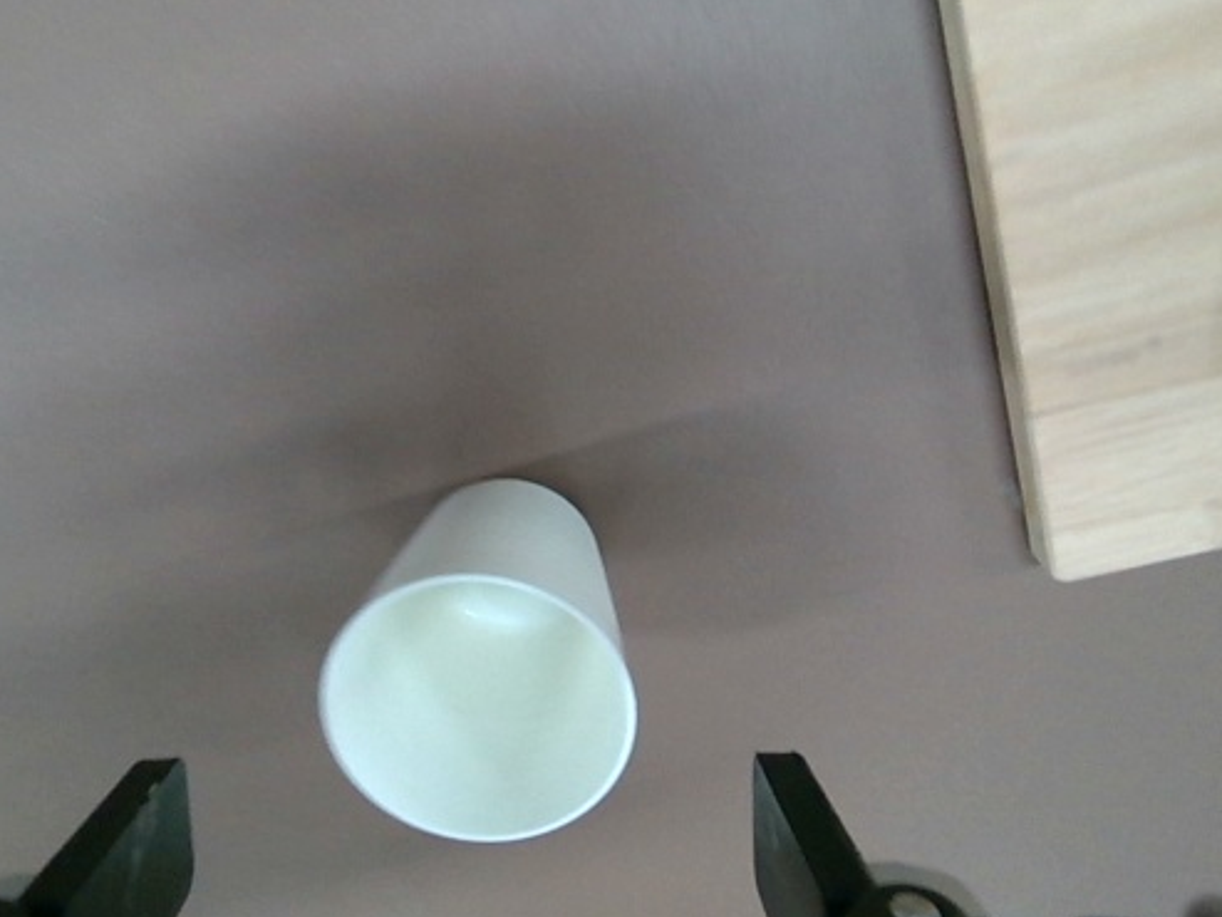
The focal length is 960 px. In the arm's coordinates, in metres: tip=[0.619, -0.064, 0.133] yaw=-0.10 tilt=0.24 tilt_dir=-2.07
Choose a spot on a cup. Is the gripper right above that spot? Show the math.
Cup: at (474, 687)
Spot straight below the gripper: (514, 565)
Error right in the picture ≈ -0.016 m
Error up in the picture ≈ -0.060 m
Picture right, in the arm's axes = (cos(yaw), sin(yaw)) = (cos(-0.10), sin(-0.10)) = (0.995, -0.100)
Picture up, in the arm's axes = (-sin(yaw), cos(yaw)) = (0.100, 0.995)
Move = error right · picture right + error up · picture up = -0.016 · (0.995, -0.100) + (-0.060) · (0.100, 0.995) = (-0.022, -0.058) m
New position = tip + move = (0.619, -0.064) + (-0.022, -0.058) = (0.597, -0.122) m
Distance to move = √((-0.022)² + (-0.058)²) = 0.062 m
Lined up (within 0.02 m)? 0.062 ≥ 0.02, so no
